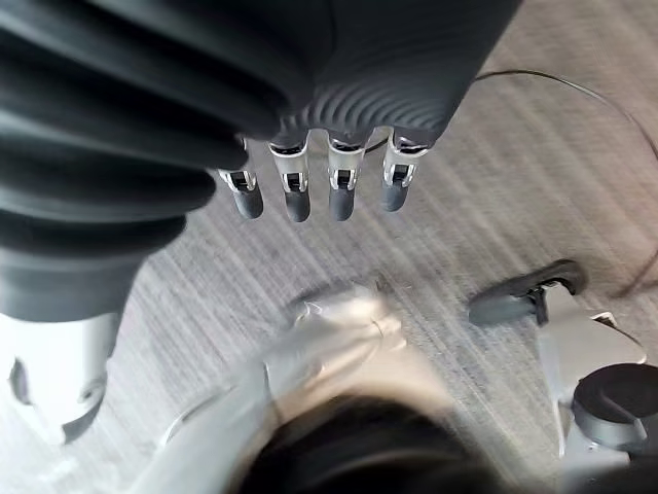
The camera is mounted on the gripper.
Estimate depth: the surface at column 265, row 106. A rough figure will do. roughly 7 cm
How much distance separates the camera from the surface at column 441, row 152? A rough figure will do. roughly 62 cm
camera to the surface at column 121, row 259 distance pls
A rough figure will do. roughly 6 cm
